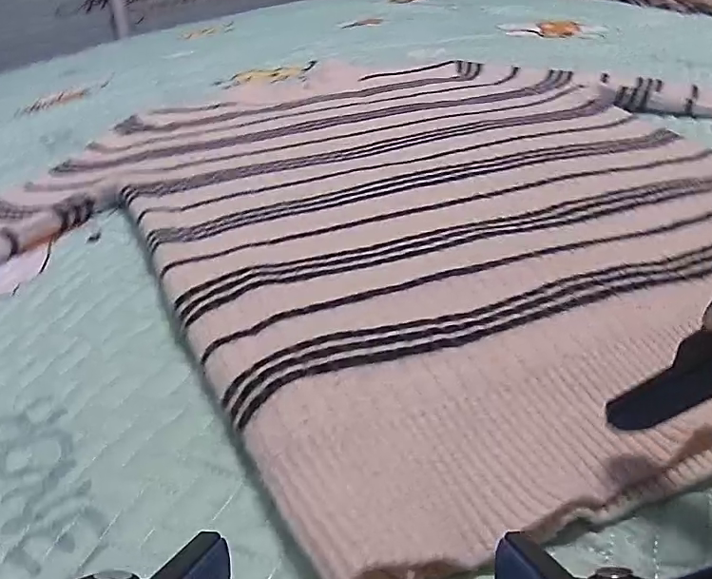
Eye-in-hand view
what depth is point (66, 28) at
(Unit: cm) 218.7
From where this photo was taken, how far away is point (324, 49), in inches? 38.2
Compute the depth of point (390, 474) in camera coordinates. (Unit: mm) 199
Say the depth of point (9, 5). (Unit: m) 2.075
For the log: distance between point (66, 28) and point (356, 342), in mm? 2360
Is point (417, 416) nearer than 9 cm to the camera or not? no
